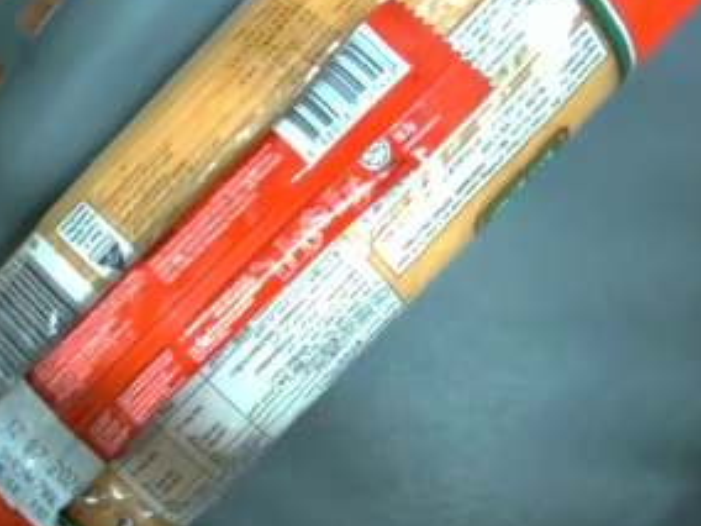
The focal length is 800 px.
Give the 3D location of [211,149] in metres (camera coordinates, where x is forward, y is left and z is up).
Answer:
(0.197, 0.035, 0.028)

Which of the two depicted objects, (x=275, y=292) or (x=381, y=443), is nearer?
(x=275, y=292)

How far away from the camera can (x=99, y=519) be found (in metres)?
0.186

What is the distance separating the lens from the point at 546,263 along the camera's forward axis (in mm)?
234

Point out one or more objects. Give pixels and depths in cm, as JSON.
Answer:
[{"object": "pasta wrapper", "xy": [262, 309], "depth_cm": 19.0}]

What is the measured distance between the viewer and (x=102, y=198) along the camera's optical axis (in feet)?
0.651

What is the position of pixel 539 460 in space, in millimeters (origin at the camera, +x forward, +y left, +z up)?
(231, -52, -55)

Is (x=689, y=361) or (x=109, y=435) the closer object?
(x=109, y=435)

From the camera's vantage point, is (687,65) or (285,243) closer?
(285,243)

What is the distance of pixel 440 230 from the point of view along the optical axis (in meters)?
0.204

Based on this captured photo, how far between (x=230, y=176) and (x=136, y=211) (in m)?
0.026

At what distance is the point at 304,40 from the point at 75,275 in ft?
0.263

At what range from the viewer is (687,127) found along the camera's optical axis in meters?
0.239

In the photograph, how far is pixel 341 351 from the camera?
20.3 cm

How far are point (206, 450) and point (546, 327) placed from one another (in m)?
0.102

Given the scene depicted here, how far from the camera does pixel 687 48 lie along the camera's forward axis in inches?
9.44

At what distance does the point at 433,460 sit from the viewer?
22.8cm

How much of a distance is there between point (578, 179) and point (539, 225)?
1.7 centimetres
